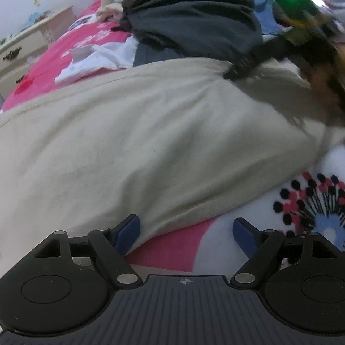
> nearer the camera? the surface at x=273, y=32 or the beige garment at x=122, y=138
The beige garment at x=122, y=138
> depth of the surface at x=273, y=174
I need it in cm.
15.3 centimetres
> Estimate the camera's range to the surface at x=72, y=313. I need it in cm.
4.1 centimetres
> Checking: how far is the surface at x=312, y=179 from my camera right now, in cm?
14.9 centimetres
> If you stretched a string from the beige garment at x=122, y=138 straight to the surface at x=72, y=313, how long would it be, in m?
0.155 metres
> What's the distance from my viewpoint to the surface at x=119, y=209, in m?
0.146 metres
